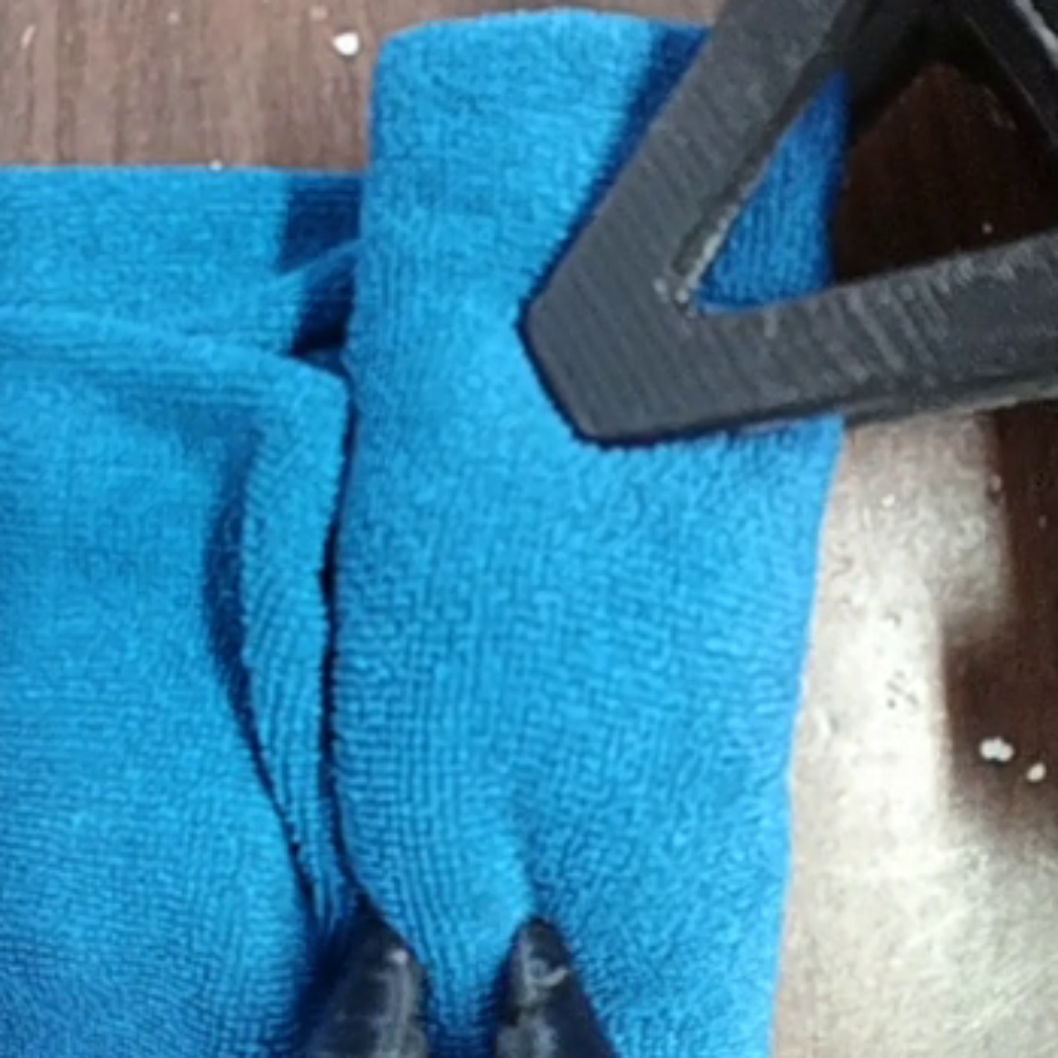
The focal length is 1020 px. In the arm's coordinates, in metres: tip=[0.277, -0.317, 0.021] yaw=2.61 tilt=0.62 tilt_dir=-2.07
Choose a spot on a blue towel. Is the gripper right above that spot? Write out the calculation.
Blue towel: pixel (19, 589)
Where the gripper would land: (464, 968)
Error right in the image ≈ -0.048 m
Error up in the image ≈ 0.038 m
Image right, in the arm's axes = (cos(yaw), sin(yaw)) = (cos(2.61), sin(2.61)) = (-0.862, 0.507)
Image up, in the arm's axes = (-sin(yaw), cos(yaw)) = (-0.507, -0.862)
Move = error right * image right + error up * image up = -0.048 * (-0.862, 0.507) + 0.038 * (-0.507, -0.862) = (0.022, -0.057) m
Target = tip + move = (0.277, -0.317) + (0.022, -0.057) = (0.299, -0.374) m
Length of the move = sqrt(0.022^2 + (-0.057)^2) = 0.061 m
Lined up (within 0.02 m)? 0.061 >= 0.02, so no
